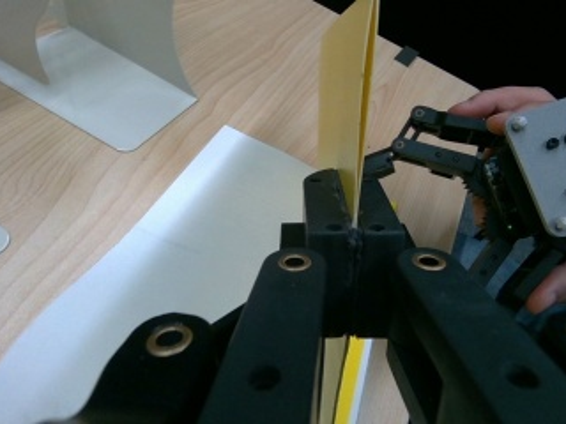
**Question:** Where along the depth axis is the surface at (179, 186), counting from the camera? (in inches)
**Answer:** 10.9

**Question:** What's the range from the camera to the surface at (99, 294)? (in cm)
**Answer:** 22.0

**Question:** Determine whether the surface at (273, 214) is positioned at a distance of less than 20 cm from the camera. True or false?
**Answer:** false

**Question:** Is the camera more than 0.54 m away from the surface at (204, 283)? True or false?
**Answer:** false

